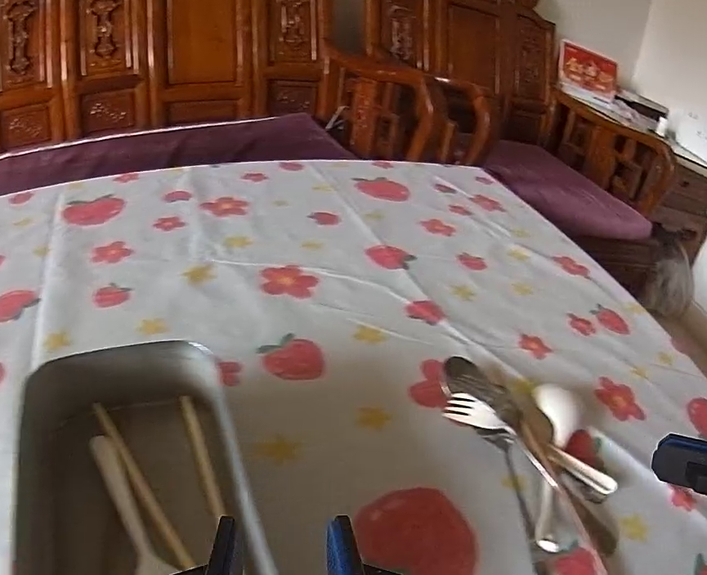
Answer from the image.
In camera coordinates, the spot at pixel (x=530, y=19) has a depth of 146.9cm.
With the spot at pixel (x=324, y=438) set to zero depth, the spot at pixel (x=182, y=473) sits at -4.6cm.
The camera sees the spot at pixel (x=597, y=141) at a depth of 142.2cm.
